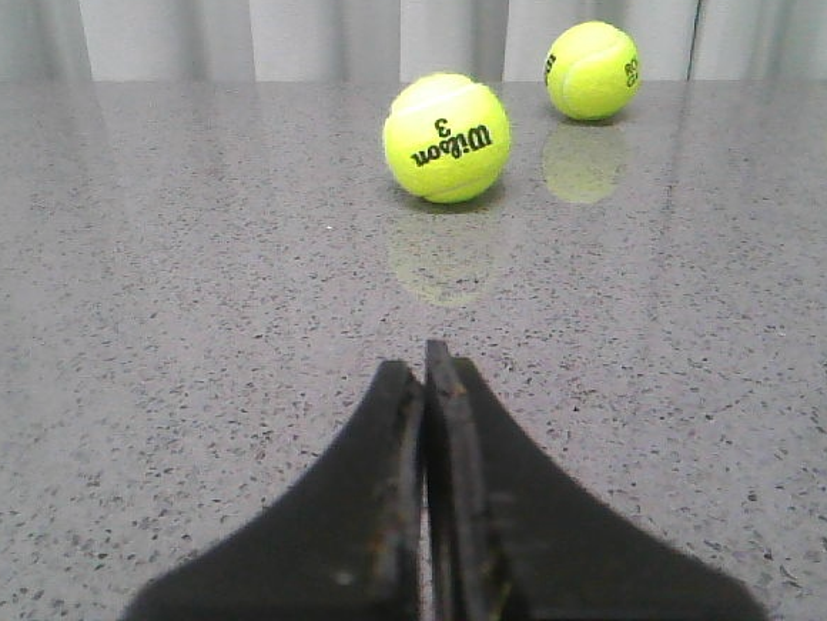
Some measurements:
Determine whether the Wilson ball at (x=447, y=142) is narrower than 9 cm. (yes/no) yes
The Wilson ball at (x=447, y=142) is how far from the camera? 35.7 cm.
